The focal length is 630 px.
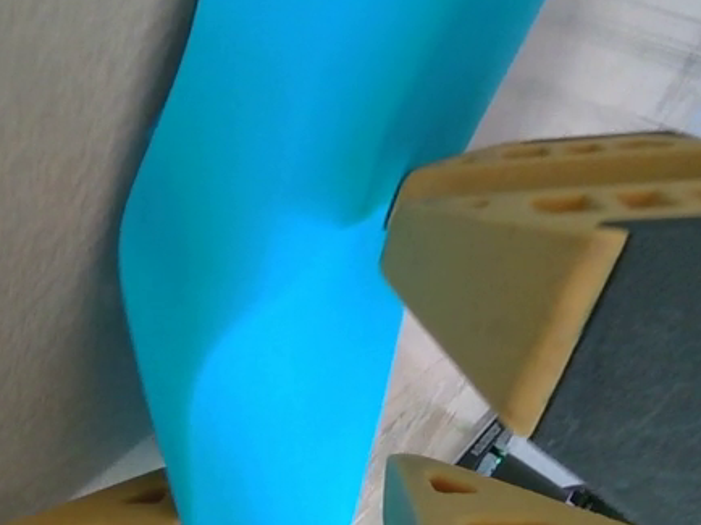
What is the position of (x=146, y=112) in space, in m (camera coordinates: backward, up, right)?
(-0.067, 0.017, -0.023)

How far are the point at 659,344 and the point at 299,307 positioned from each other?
0.057 meters

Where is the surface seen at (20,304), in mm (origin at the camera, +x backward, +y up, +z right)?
(-65, -5, -36)

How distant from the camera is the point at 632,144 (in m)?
0.140

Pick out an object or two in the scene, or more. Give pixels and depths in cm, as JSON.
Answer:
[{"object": "raised paper", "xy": [294, 191], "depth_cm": 9.7}]

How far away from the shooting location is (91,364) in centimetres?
8.0

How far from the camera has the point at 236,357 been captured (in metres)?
0.103

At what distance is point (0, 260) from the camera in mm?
61

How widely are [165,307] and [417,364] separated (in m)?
0.144

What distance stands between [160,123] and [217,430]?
0.057 m

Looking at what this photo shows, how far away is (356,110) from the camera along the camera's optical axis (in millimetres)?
102

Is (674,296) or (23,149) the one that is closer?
(23,149)

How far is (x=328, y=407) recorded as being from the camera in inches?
5.66

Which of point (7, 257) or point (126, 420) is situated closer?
point (7, 257)

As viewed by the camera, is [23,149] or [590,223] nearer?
[23,149]

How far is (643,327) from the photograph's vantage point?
0.092m

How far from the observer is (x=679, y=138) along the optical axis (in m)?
0.144

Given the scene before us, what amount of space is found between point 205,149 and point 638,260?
0.195ft
